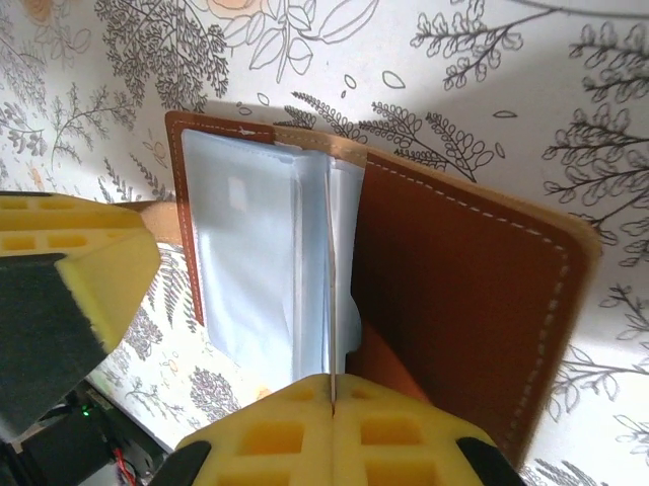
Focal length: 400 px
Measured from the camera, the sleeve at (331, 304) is 12.1 cm away.
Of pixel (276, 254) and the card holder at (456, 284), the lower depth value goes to the card holder at (456, 284).
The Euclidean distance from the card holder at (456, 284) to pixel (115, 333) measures 10.2 cm.
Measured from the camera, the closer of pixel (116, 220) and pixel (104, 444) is pixel (116, 220).
